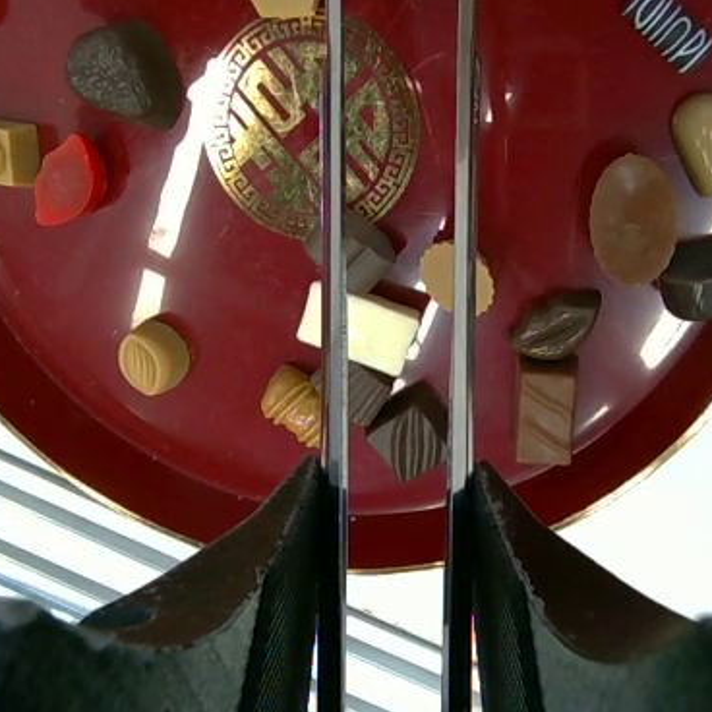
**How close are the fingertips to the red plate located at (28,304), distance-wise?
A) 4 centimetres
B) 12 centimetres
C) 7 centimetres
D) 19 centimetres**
D

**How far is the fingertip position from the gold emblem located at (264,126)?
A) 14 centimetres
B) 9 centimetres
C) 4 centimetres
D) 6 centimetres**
A

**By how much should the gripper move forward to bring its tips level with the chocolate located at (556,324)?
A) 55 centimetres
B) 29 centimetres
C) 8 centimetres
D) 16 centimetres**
C

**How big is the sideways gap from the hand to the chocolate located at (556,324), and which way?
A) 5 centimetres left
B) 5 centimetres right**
B

